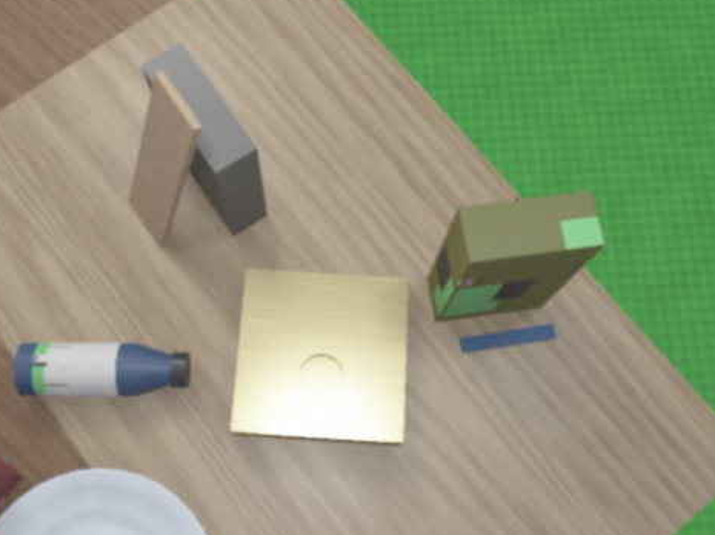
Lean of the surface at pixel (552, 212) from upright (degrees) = 90°
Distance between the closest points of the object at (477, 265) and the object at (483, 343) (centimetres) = 1.6 centimeters
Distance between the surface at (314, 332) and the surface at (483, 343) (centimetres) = 15.1 centimeters
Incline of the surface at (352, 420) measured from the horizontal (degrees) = 0°
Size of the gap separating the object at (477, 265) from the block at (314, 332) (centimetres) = 2.1 centimeters
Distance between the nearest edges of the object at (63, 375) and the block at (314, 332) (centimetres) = 4.0 centimeters
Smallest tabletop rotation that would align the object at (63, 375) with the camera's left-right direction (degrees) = 1°
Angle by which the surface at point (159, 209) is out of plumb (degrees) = 21°
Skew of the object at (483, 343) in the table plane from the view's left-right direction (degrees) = 10°
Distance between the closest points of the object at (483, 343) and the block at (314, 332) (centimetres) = 4.9 centimeters
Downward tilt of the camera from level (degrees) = 72°
